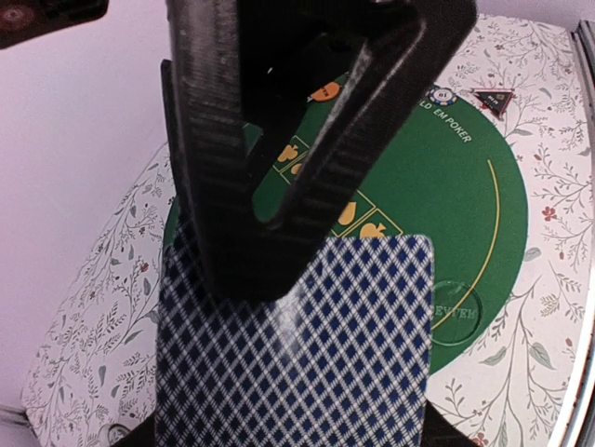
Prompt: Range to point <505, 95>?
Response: 36.0 centimeters

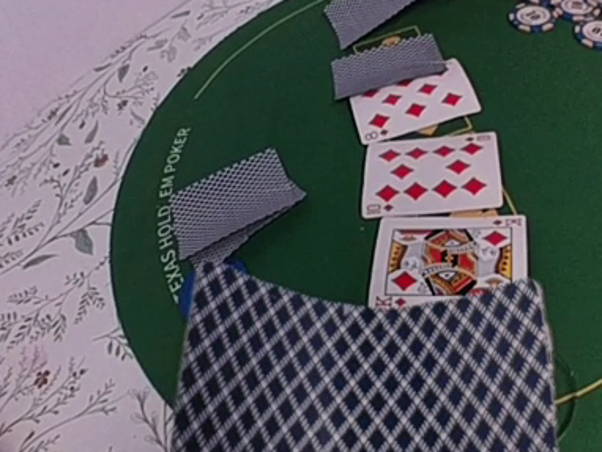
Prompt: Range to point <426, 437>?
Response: 6.9 centimeters

